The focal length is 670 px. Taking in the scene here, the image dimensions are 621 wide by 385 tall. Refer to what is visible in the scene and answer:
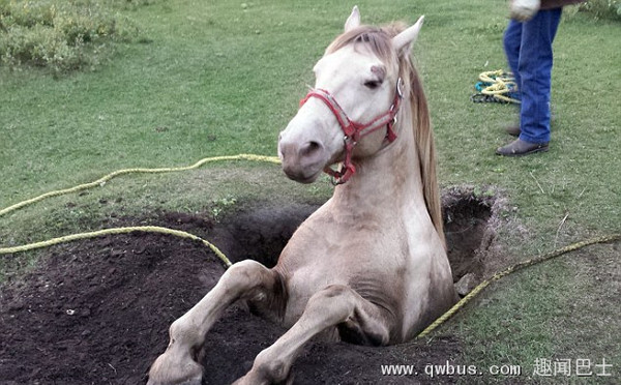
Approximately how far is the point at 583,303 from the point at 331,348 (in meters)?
1.24

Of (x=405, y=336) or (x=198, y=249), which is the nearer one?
(x=405, y=336)

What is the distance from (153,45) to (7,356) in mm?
6373

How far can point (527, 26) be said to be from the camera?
473cm

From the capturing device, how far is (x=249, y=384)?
2.38 m

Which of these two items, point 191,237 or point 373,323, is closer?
point 373,323

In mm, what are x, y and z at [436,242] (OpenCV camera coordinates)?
(595, 237, 3160)

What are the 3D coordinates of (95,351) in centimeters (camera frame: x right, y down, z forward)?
(-92, 68, 286)

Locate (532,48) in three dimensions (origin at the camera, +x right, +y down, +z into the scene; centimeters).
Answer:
(158, -103, 477)

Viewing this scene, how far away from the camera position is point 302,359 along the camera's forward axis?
2.65m

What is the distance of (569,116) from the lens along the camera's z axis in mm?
5691

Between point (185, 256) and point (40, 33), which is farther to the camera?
point (40, 33)

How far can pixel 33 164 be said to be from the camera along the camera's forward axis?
5.17 m

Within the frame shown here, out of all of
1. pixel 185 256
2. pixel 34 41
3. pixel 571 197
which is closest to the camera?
pixel 185 256

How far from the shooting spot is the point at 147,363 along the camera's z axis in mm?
2707

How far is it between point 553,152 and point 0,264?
12.4 feet

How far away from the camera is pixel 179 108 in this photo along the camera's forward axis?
644 cm

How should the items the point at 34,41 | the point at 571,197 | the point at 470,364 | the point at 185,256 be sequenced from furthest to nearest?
the point at 34,41, the point at 571,197, the point at 185,256, the point at 470,364

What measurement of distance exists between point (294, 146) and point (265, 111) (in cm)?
397

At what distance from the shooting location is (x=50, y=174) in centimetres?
496

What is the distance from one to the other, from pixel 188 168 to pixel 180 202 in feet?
2.29

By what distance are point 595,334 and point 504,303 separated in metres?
0.41

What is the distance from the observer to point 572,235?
375 cm
